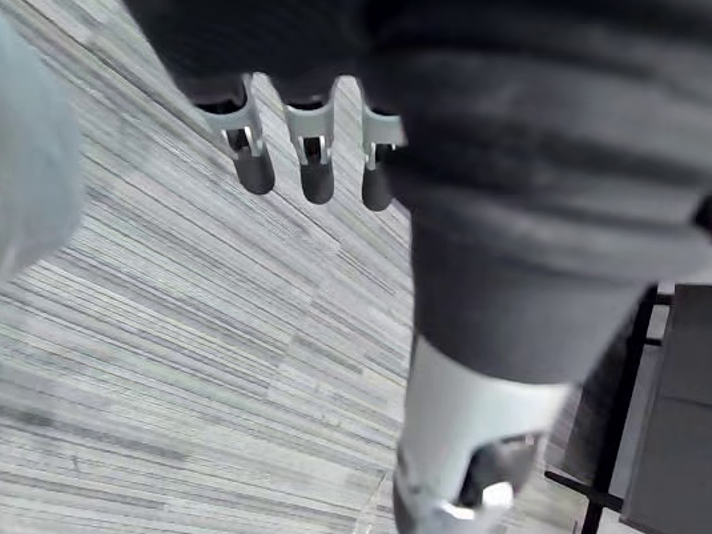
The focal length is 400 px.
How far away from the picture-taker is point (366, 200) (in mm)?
180

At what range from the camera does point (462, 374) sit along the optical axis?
67 millimetres

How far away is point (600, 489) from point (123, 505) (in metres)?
1.356

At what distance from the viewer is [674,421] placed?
103.3 centimetres

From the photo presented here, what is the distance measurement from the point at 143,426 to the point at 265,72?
0.602m

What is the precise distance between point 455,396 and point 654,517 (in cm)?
127.8

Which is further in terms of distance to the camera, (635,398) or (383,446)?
(635,398)

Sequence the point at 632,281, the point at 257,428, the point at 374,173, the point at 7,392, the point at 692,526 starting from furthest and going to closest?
the point at 692,526 > the point at 257,428 > the point at 7,392 > the point at 374,173 > the point at 632,281

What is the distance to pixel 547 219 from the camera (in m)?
0.052

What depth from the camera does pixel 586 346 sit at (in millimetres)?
61

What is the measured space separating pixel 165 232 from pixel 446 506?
21.85 inches

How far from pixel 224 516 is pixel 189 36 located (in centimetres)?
72.1

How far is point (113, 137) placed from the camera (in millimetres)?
513

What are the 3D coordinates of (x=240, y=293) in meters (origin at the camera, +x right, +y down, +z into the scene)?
(-0.179, 0.042, 0.623)

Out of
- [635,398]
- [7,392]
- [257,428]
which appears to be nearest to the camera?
[7,392]

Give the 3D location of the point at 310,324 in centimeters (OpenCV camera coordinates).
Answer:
(-7.9, 10.1, 70.3)

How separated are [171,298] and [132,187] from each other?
0.509 feet

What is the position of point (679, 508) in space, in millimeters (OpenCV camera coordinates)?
(776, 578, 929)

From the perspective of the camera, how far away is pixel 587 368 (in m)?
0.064

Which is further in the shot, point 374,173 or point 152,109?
point 152,109

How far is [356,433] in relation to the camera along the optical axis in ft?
2.553

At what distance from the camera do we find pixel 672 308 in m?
1.183
